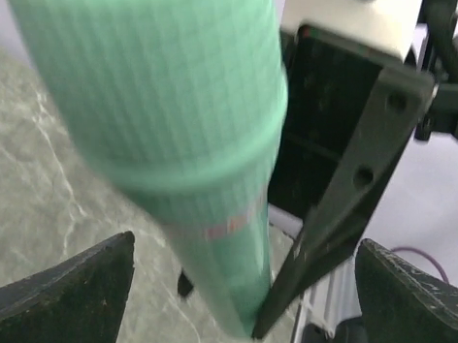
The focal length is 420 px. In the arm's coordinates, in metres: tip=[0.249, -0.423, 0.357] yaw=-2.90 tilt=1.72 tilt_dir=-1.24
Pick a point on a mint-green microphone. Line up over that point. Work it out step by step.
Mint-green microphone: at (148, 32)
Spot straight below the gripper: below the picture
Gap right in the picture: about -0.053 m
Gap up in the picture: about -0.043 m (as if seen from straight overhead; perspective puts the point's pixel above the landing spot)
Picture right, in the arm's axes = (cos(yaw), sin(yaw)) = (cos(-2.90), sin(-2.90)) = (-0.971, -0.239)
Picture up, in the arm's axes = (-sin(yaw), cos(yaw)) = (0.239, -0.971)
Move = gap right * picture right + gap up * picture up = -0.053 * (-0.971, -0.239) + (-0.043) * (0.239, -0.971) = (0.041, 0.054) m
Goal = tip + move = (0.249, -0.423) + (0.041, 0.054) = (0.290, -0.369) m
Distance to move = sqrt(0.041^2 + 0.054^2) = 0.068 m
Already lined up (within 0.02 m)? 0.068 >= 0.02, so no
